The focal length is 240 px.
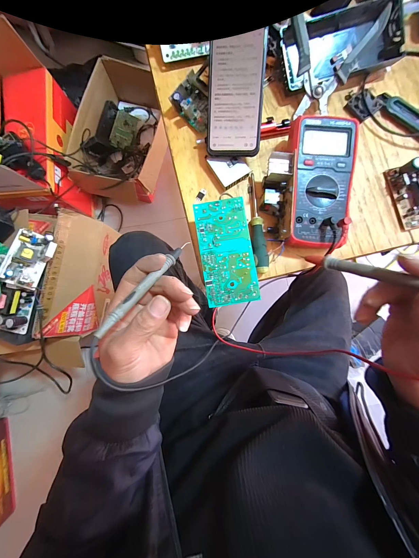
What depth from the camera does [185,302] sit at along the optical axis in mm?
235

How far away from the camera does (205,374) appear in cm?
45.5

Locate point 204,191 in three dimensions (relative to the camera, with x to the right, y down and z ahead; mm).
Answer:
(-8, -139, 381)

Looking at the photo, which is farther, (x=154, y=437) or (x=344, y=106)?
(x=344, y=106)

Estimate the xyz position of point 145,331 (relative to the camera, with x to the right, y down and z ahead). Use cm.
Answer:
(-5.9, 4.8, 22.5)

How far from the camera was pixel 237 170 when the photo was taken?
1.209ft

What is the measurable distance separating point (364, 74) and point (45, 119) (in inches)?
30.81

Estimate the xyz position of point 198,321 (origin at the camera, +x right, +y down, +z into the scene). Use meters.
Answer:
(-0.022, 0.084, 0.483)

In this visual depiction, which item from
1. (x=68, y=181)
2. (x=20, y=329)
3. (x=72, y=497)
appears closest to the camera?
(x=72, y=497)

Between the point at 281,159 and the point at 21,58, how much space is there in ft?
2.675

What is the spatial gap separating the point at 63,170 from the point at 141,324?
29.24 inches

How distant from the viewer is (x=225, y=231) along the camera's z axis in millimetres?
338

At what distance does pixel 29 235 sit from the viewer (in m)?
0.516

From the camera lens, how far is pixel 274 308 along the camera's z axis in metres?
0.697

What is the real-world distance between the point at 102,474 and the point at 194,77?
512mm

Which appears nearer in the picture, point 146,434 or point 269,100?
point 146,434

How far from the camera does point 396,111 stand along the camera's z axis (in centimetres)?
37.4

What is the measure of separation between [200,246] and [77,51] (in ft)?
3.885

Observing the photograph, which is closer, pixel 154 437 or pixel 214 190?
pixel 154 437

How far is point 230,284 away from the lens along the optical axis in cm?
33.6

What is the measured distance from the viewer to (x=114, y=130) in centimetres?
87.6

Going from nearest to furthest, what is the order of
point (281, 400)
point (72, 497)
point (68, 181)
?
point (72, 497)
point (281, 400)
point (68, 181)

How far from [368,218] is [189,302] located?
32.8 centimetres
